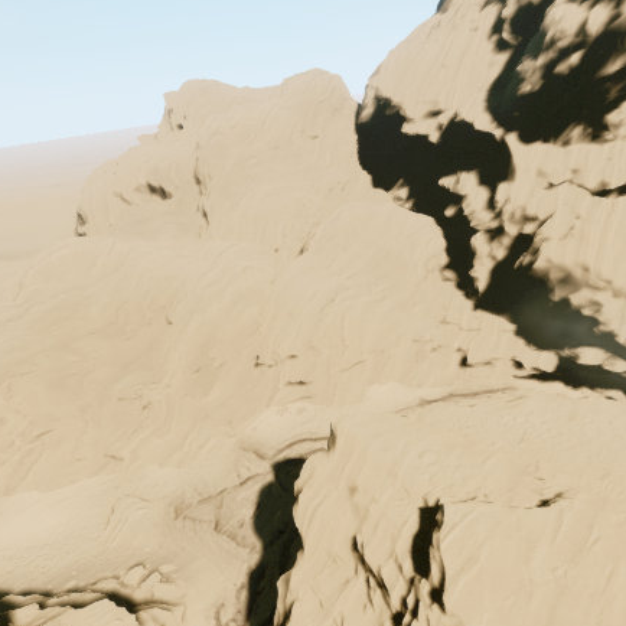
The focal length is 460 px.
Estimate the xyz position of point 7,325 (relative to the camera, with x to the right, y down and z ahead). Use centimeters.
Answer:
(-2517, 88, 3896)

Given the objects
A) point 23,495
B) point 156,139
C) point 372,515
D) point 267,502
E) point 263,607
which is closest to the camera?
point 372,515

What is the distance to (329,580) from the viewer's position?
20737 mm

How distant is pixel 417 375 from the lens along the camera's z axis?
4354 centimetres

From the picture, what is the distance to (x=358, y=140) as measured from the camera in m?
58.6

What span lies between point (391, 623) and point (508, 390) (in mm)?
28649

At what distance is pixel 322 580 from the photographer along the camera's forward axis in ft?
68.5

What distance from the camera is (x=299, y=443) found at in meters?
39.4

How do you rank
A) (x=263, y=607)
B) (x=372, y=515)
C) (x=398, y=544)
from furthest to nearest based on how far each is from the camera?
(x=263, y=607) → (x=372, y=515) → (x=398, y=544)

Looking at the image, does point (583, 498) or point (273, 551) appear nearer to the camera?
point (583, 498)

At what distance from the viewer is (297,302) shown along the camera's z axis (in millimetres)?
41994

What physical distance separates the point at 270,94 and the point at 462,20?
84.0 feet

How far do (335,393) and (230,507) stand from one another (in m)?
13.5

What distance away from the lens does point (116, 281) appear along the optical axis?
1668 inches

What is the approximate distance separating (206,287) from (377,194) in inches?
1023

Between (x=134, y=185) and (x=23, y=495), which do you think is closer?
(x=23, y=495)

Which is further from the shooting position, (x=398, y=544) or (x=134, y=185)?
(x=134, y=185)

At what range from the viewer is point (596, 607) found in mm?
15961

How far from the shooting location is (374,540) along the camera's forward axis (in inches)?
789

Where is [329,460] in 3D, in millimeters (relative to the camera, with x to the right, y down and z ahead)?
(865, 7509, 24103)

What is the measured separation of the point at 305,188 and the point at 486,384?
29317 millimetres

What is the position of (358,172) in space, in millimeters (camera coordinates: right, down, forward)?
(5804, -18089, 57890)

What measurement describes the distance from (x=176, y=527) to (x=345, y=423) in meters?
17.5
